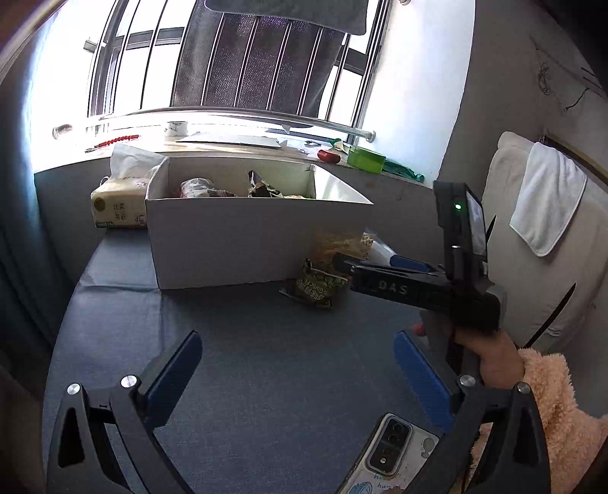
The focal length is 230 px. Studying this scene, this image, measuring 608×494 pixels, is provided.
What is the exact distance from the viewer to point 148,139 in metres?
0.50

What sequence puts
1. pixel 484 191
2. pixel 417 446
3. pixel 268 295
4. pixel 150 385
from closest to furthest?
1. pixel 150 385
2. pixel 417 446
3. pixel 268 295
4. pixel 484 191

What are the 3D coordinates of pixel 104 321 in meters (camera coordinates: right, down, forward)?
(-0.220, 0.066, 0.189)

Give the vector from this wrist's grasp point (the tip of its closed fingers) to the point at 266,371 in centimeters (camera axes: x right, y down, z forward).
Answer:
(-3.1, 6.8, 7.5)

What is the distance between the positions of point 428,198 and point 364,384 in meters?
0.68

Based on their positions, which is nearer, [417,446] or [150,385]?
[150,385]

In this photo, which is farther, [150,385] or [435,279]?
[435,279]

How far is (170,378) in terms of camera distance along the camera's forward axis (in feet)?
0.23

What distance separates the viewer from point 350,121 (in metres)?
0.94

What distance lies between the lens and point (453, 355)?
0.15 meters

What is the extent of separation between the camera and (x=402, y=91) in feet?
2.29

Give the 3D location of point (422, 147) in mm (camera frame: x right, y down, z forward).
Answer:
(440, -413, 678)

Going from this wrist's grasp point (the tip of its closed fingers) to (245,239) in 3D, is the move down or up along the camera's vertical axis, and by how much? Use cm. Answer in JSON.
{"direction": "up", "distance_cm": 6.1}

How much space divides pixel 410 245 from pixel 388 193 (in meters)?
0.26

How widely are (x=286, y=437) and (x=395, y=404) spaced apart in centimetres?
11.6

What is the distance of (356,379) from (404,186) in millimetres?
588

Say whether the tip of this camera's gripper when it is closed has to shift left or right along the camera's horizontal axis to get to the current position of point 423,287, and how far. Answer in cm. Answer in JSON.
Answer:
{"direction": "right", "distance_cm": 9.1}

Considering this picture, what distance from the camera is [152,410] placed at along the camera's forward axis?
55 millimetres

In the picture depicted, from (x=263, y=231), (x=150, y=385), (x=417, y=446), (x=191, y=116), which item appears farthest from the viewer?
(x=191, y=116)

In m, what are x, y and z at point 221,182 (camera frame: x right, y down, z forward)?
(-0.141, -0.145, 0.389)

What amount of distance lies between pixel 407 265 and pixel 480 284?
0.456 ft

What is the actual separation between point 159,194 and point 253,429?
1.052 ft

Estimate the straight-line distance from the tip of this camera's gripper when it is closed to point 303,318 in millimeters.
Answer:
145

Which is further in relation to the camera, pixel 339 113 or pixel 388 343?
pixel 339 113

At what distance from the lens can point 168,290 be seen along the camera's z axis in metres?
0.26

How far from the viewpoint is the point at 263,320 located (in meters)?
0.26

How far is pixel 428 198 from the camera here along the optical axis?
0.68 metres
